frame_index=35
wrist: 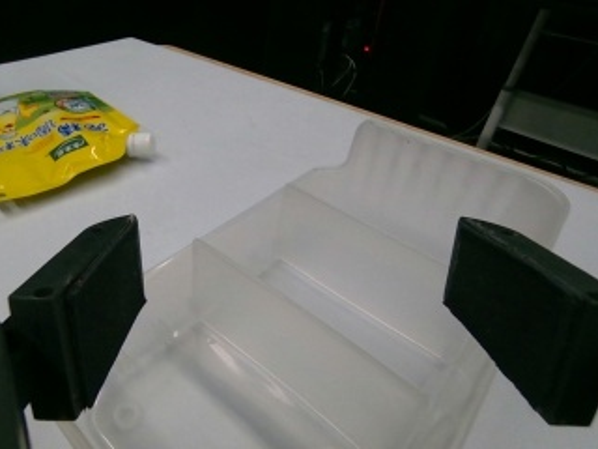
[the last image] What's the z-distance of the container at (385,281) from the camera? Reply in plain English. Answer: Roughly 0.235 m from the viewpoint.
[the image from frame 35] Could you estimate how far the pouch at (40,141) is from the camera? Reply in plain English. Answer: I'd estimate 0.341 m.
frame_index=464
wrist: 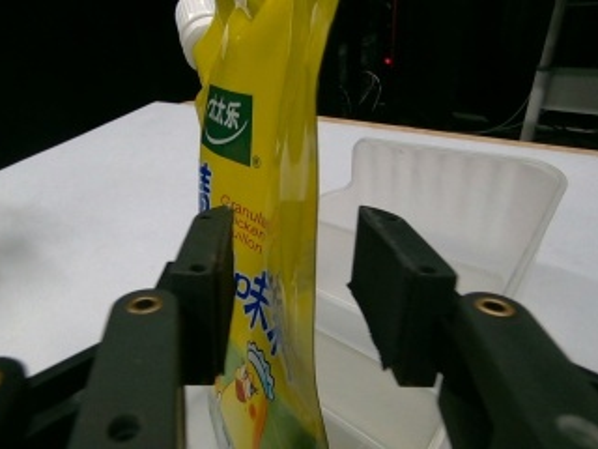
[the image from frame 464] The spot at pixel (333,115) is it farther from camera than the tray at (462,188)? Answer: Yes.
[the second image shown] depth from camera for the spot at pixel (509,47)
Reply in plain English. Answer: About 1.622 m from the camera.
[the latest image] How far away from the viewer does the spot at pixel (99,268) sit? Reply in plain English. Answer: 0.338 m or so.
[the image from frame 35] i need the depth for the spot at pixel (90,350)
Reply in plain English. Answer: 0.068 m from the camera.
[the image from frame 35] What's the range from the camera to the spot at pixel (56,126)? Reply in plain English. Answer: Roughly 0.355 m.
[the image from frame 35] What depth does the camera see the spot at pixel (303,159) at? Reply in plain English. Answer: It's about 0.397 m away.
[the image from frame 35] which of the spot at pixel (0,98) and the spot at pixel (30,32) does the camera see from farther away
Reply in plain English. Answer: The spot at pixel (30,32) is the more distant one.
